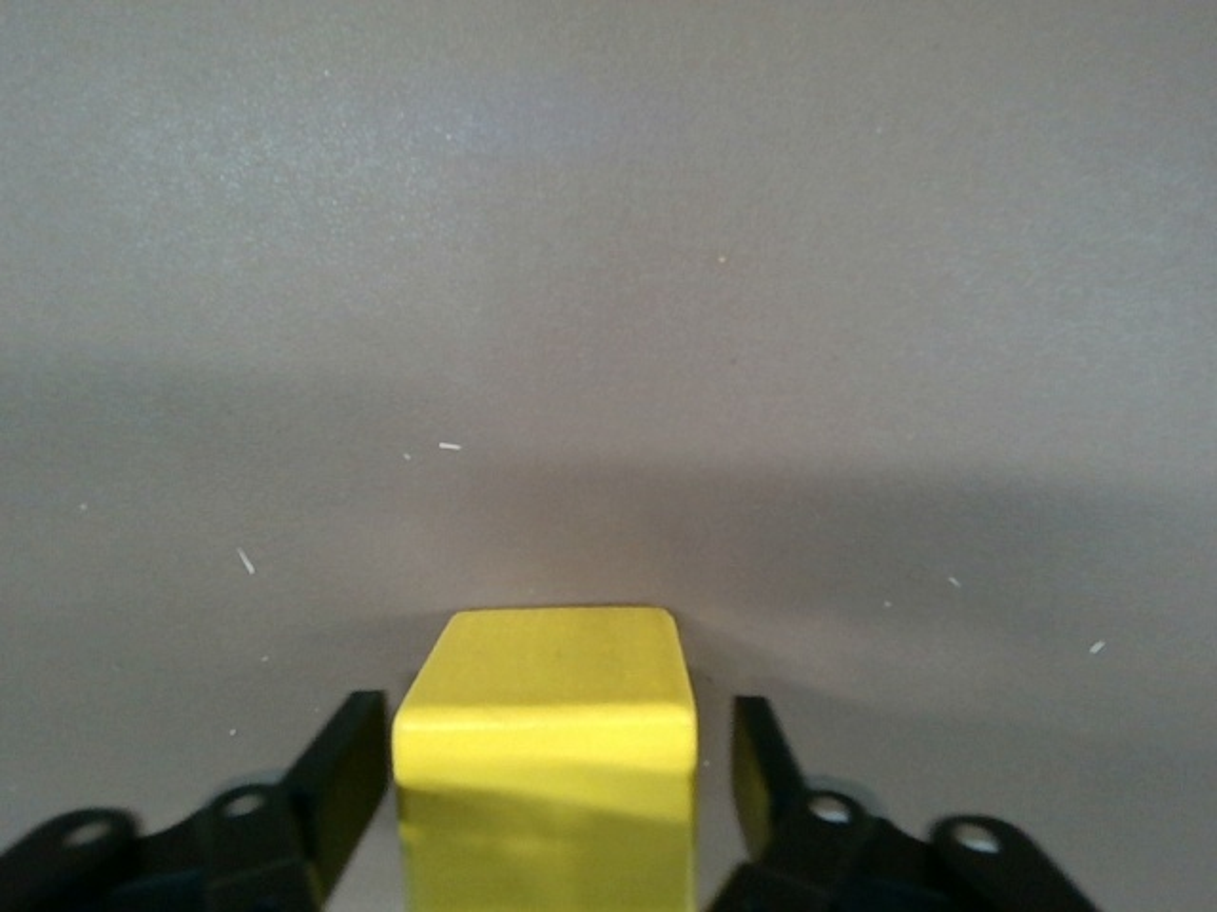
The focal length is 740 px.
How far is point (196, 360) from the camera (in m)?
0.155
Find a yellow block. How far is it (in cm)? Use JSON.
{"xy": [546, 721], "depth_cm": 11.8}
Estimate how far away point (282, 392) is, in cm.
15.6
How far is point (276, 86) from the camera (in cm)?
14.6
